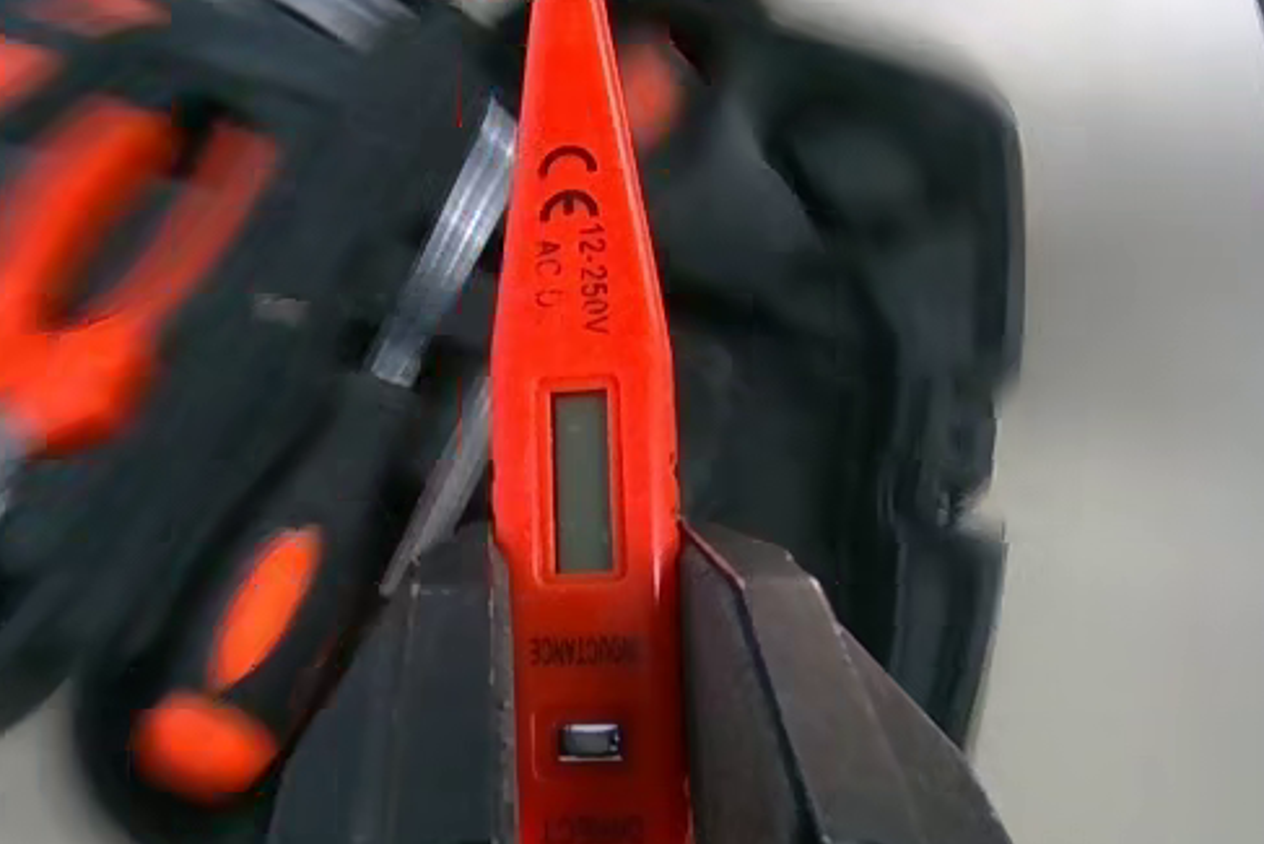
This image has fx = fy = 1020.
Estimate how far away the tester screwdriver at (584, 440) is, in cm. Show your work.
Actual size: about 1.7 cm
Edges: (493, 445), (674, 437)
Apparent size = sqrt((674 - 493)^2 + (445 - 437)^2) = 181 px
Distance = focal length * actual size / apparent size = 1020 * 1.7 / 181 = 9.6 cm
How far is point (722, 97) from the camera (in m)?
0.249
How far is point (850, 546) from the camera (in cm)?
19.5
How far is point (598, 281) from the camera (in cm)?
10.2
